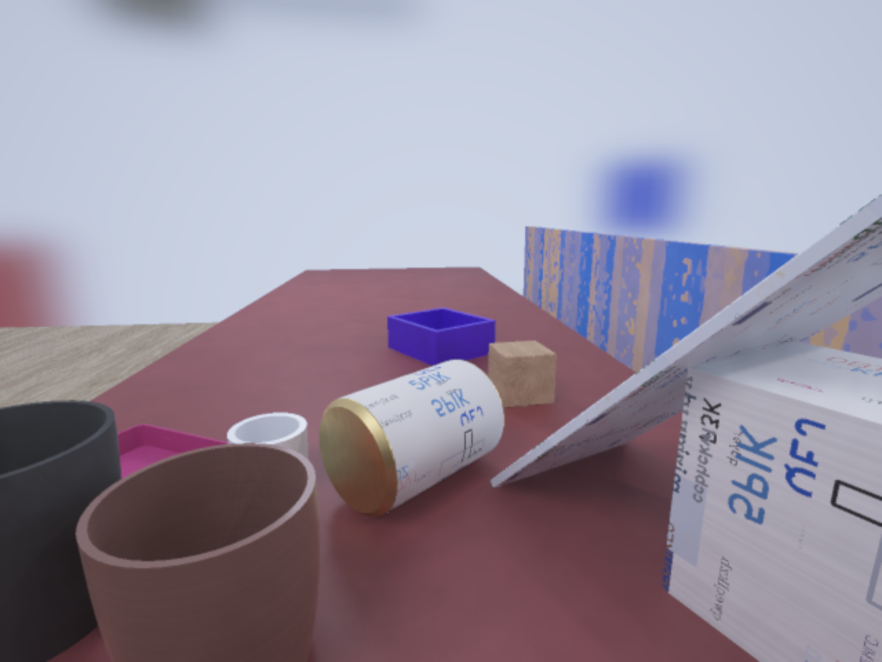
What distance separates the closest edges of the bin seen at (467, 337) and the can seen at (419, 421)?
18.4 cm
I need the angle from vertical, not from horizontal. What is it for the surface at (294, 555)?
1 degree
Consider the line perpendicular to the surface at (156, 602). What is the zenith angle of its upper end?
89 degrees
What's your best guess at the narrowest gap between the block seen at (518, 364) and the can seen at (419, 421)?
8.7 cm
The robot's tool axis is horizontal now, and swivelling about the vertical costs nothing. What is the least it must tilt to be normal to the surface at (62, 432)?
3 degrees
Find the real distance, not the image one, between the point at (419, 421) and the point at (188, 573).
15.4 cm
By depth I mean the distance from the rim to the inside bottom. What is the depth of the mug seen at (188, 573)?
7.4 cm
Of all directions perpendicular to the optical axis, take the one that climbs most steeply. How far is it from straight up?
14 degrees
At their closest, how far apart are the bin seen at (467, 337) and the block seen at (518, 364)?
9.3 cm
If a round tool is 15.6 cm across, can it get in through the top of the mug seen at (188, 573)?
no
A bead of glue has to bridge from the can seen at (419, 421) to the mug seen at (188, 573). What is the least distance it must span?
5.6 cm
